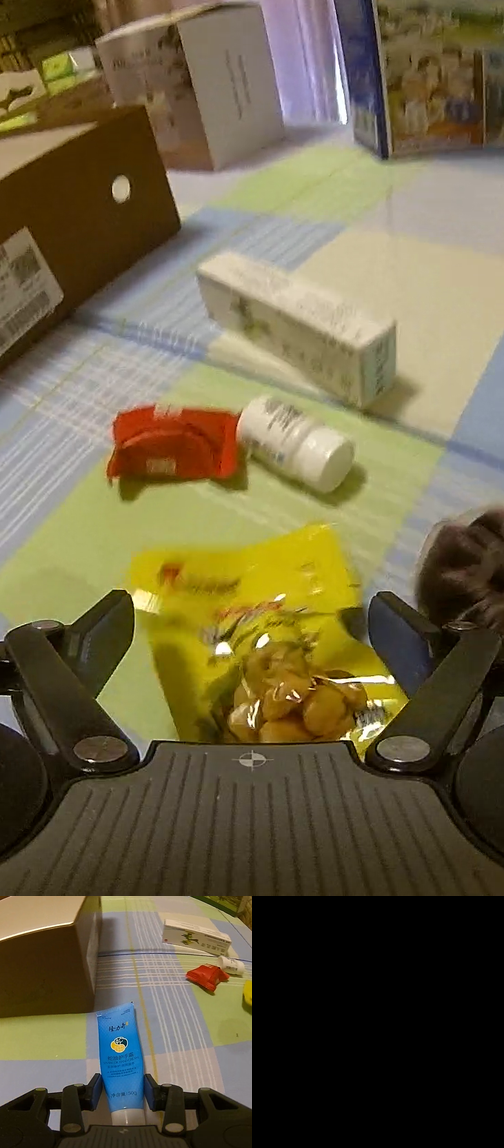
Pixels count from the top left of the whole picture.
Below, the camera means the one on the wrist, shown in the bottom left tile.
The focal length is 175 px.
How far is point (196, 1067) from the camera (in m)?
0.175
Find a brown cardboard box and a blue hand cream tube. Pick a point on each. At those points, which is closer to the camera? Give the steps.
Brown cardboard box: at (22, 969), depth ≈ 13.3 cm
Blue hand cream tube: at (120, 1055), depth ≈ 15.8 cm
Compare the depths: 13.3 < 15.8
Answer: brown cardboard box
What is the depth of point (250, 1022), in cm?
20.2
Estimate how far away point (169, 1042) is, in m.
0.189
